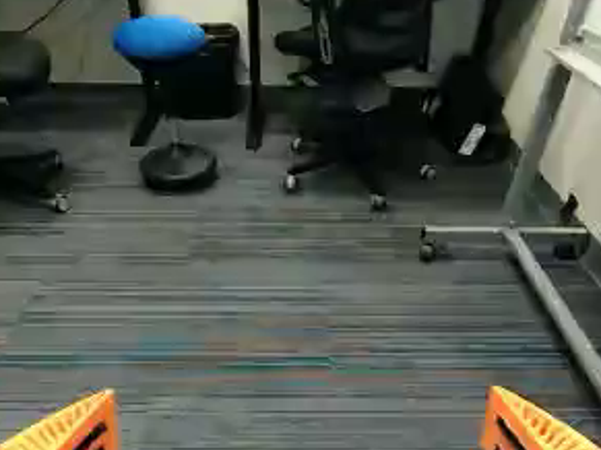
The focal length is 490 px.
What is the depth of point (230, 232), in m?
1.80
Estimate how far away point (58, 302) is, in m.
1.50
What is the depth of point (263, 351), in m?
1.35
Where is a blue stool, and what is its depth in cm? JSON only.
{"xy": [157, 44], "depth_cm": 163.8}
